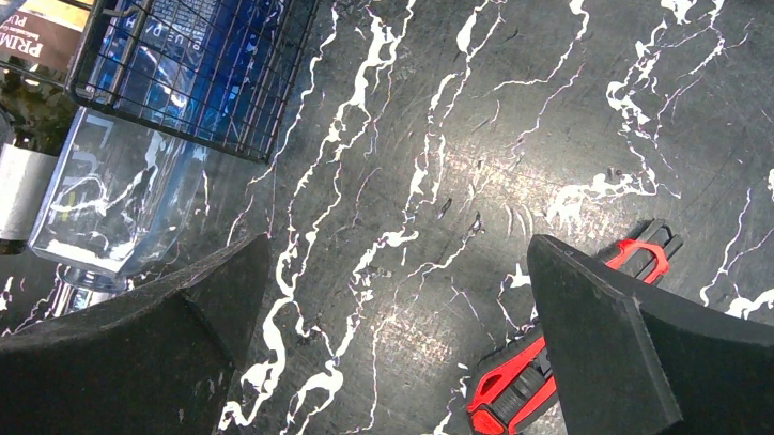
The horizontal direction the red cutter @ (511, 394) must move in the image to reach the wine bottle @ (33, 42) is left.
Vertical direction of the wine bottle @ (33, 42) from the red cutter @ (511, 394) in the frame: up
